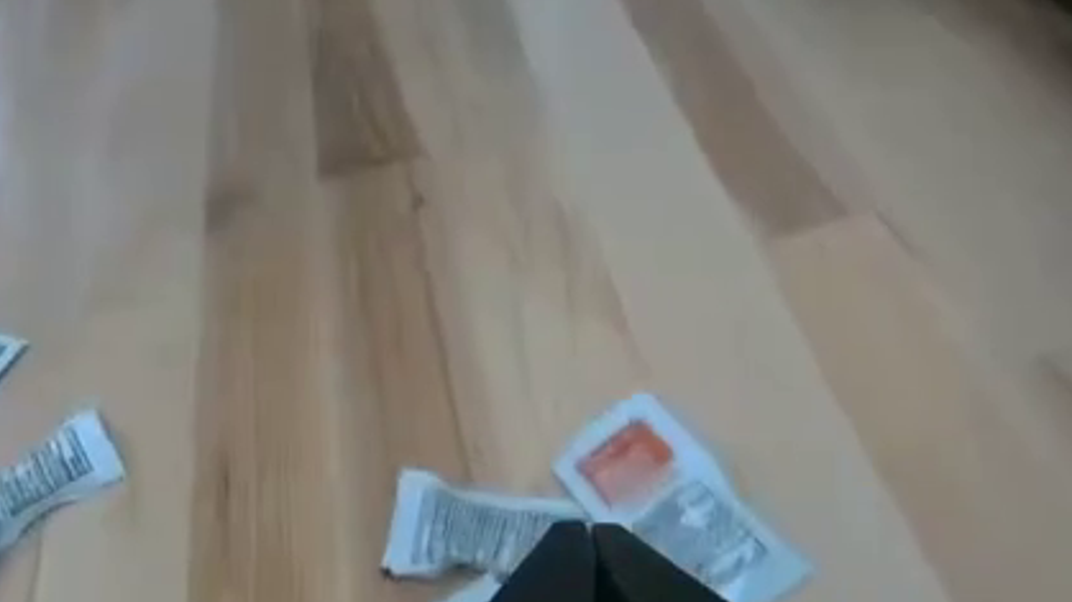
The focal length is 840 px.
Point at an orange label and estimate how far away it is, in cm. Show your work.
Location: (625, 464)
Opposite edges: (597, 488), (662, 438)
Size in pixels = √((662 − 597)² + (488 − 438)²) = 82 px
True size ≈ 2.1 cm
Depth = focal length × true size / size in pixels = 840 × 2.1 / 82 = 21.5 cm
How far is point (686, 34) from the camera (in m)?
0.317
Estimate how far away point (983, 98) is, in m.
0.268
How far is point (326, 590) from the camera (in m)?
0.205
